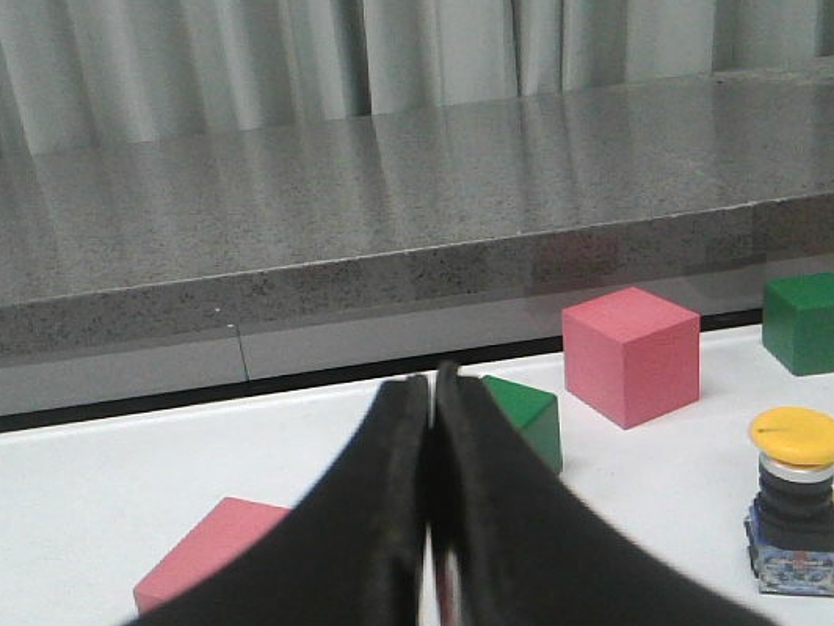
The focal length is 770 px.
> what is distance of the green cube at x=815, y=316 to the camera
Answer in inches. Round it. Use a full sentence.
The camera is separated from the green cube at x=815, y=316 by 19 in.
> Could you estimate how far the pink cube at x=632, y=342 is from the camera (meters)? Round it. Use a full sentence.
The distance from the camera to the pink cube at x=632, y=342 is 0.46 m.
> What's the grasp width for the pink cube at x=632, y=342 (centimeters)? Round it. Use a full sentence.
The pink cube at x=632, y=342 has a width of 8 cm.
